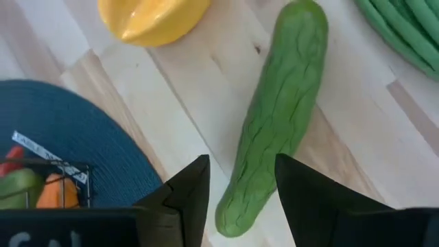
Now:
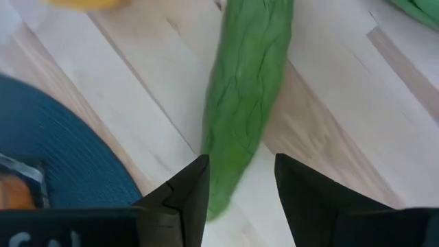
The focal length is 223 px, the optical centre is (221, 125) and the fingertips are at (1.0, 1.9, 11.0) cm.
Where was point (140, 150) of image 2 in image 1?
[176, 166]
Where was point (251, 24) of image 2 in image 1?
[289, 75]
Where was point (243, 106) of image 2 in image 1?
[276, 141]
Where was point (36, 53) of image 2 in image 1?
[97, 75]
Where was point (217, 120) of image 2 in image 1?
[251, 151]
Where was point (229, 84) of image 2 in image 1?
[265, 122]
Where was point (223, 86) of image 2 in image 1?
[260, 124]
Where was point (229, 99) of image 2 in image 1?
[264, 135]
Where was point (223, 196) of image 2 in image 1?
[250, 218]
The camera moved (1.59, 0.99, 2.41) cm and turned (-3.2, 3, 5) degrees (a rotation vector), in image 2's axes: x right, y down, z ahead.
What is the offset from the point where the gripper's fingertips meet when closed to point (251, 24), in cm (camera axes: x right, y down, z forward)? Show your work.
Match in image 1: (289, 75)
Lens distortion: small
With the camera's turn undone = (289, 75) rotated by (3.2, -3, -5) degrees = (272, 57)
Parallax in y = 57 - 24 = 33 px
Pixels from centre = 57 - 125 = -68 px
Depth = (focal length * move down - pixels from centre * move ahead) / parallax = (223 * 0.99 - (-68) * 2.41) / 33 = (220.77 - (-163.88)) / 33 = 384.65 / 33 = 11.7 cm
Right of the camera = (x - centre x) * depth / focal length = (251 - 221) * 11.7 / 223 = 1.6 cm
Down from the camera = (y - centre y) * depth / focal length = (24 - 125) * 11.7 / 223 = -5.3 cm
From the fingertips = (right, down, depth) - fingertips = (1.6, -5.3, 11.7) - (1.0, 1.9, 11.0) = (0.6, -7.2, 0.7) cm
If I closed now, would that point be between the fingertips? no
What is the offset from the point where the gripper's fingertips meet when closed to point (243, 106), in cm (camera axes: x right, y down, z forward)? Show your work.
Match in image 1: (276, 141)
Lens distortion: small
With the camera's turn undone = (276, 141) rotated by (3.2, -3, -5) degrees = (264, 124)
Parallax in x = 264 - 243 = 21 px
Pixels from centre = 264 - 221 = 43 px
Depth = (focal length * move right - pixels from centre * move ahead) / parallax = (223 * 1.59 - 43 * 2.41) / 21 = (354.57 - 103.63) / 21 = 250.94 / 21 = 11.9 cm
Right of the camera = (x - centre x) * depth / focal length = (243 - 221) * 11.9 / 223 = 1.2 cm
Down from the camera = (y - centre y) * depth / focal length = (106 - 125) * 11.9 / 223 = -1.0 cm
From the fingertips = (right, down, depth) - fingertips = (1.2, -1.0, 11.9) - (1.0, 1.9, 11.0) = (0.2, -2.9, 0.9) cm
If I closed now, would that point be between the fingertips? no
